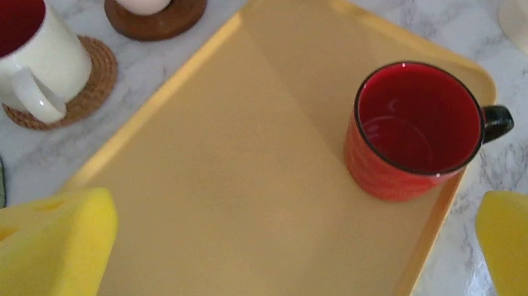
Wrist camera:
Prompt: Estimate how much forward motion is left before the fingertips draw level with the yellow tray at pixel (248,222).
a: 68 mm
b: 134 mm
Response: b

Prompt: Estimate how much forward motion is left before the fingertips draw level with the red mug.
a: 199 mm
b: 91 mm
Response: a

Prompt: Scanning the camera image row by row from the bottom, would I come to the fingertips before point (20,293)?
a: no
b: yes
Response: a

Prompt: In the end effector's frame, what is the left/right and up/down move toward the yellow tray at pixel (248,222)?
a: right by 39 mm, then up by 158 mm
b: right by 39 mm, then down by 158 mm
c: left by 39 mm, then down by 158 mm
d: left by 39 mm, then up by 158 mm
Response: c

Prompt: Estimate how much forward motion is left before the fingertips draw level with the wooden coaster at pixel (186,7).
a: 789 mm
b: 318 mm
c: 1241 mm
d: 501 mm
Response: b

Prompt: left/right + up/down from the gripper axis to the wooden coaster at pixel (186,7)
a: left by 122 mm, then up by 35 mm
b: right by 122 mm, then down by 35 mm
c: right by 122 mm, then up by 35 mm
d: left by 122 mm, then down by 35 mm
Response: d

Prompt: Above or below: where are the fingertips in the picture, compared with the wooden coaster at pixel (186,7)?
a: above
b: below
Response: b

